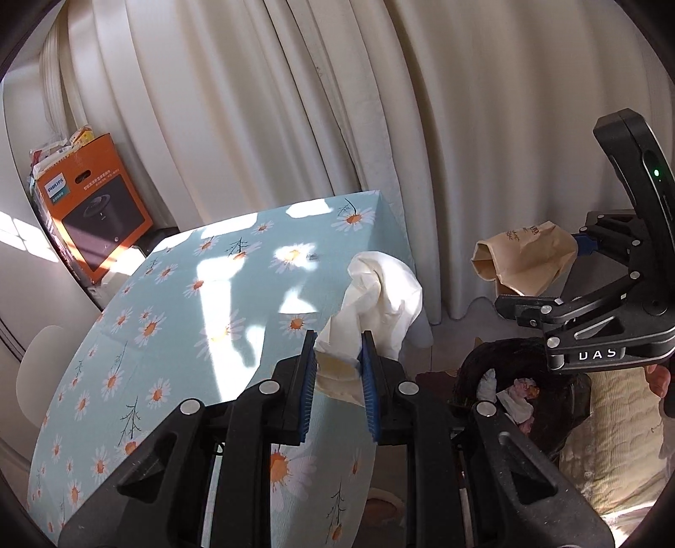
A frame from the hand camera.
Measured in 3D, the distance from the crumpled white paper bag at pixel (x=379, y=303) to the bin at pixel (x=515, y=379) is 20.3 inches.
From the viewpoint of this photo, the brown bag at pixel (x=523, y=261) is 5.8 inches away.
Seen from the camera, the spot at (x=448, y=281) lies at a depth of 35.5 inches.
A string stretched from the spot at (x=448, y=281) to the brown bag at pixel (x=523, y=261) would measure 31.8 inches.
Along the camera's viewing axis, the crumpled white paper bag at pixel (x=379, y=303) is 5.3 inches out.
Relative to the camera, the bin at pixel (x=515, y=379) is deeper than the spot at (x=504, y=297) by 11.2 inches.
